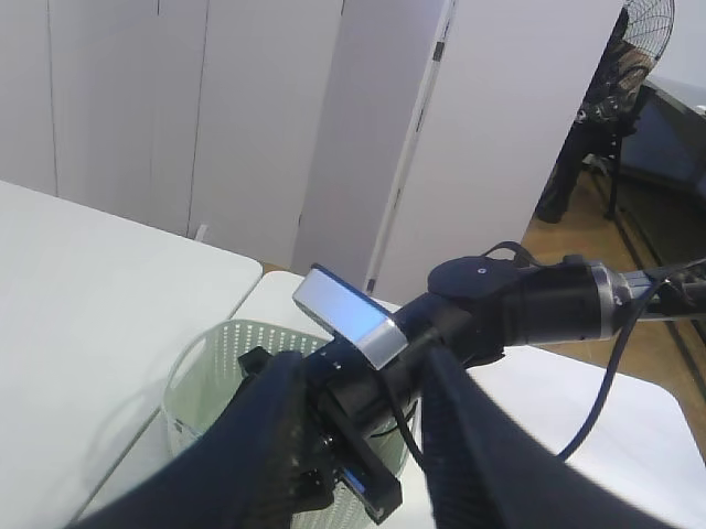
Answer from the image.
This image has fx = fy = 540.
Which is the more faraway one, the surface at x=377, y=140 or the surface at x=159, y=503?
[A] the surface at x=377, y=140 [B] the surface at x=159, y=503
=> [A]
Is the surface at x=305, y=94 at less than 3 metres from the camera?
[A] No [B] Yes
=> [B]
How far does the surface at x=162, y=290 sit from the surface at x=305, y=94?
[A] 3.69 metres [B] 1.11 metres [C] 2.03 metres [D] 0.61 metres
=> [B]
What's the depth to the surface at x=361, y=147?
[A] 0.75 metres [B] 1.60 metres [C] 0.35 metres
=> [B]
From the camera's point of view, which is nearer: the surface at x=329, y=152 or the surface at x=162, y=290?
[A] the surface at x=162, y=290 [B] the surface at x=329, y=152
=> [A]
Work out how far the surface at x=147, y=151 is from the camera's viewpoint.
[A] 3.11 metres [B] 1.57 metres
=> [B]
